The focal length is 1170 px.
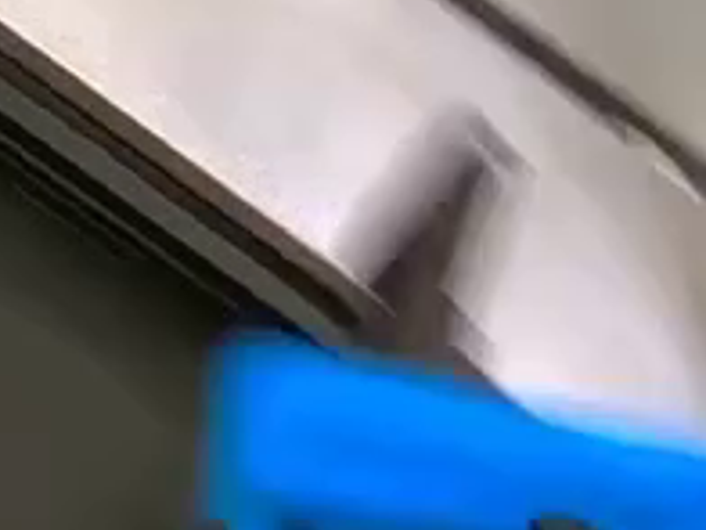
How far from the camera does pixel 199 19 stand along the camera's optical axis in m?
1.444

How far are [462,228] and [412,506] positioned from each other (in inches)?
2.43

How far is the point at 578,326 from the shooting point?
58.16 inches

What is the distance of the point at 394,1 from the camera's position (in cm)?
161.7

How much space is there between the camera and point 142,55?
4.543 ft

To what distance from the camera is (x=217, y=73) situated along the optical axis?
4.633ft

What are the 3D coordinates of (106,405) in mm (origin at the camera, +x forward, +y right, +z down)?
(244, -52, 30)

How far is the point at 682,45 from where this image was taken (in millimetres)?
1908

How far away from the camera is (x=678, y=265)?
5.322 ft

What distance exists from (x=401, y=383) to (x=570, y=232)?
4.501 ft

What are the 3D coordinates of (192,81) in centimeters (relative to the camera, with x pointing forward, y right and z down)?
(139.1, -18.9, -21.2)

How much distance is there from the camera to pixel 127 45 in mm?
1388

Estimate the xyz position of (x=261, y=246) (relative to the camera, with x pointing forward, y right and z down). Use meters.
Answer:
(0.271, -0.021, -0.004)

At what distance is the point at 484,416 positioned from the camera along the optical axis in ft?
0.736

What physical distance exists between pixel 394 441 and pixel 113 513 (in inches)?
2.32
